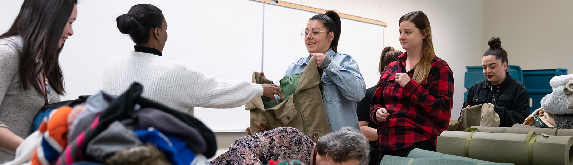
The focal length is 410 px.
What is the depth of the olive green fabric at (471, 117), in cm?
278.7
